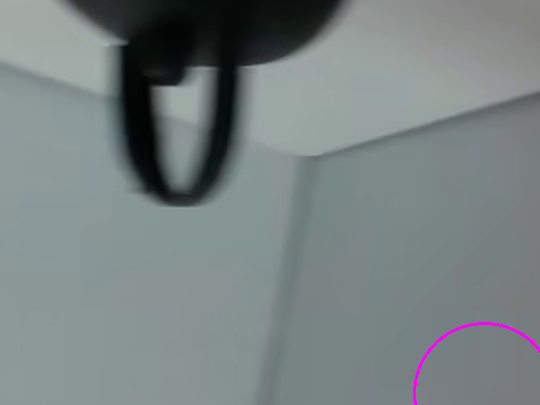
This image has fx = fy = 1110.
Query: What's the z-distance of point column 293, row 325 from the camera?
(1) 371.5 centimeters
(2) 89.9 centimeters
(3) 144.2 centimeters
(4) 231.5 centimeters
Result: 2
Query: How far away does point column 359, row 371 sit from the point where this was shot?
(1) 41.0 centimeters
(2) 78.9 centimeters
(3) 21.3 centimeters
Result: 2
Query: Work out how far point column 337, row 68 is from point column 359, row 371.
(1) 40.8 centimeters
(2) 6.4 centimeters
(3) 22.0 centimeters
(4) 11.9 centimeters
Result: 3
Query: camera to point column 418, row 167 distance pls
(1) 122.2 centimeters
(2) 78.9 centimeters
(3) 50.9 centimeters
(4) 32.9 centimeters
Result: 2
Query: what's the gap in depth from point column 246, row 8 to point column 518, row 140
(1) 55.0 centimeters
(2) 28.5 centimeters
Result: 2
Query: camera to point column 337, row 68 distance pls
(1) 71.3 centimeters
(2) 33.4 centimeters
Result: 1
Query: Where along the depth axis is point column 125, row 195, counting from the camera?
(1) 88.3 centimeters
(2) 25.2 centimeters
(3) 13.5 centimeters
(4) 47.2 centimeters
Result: 1
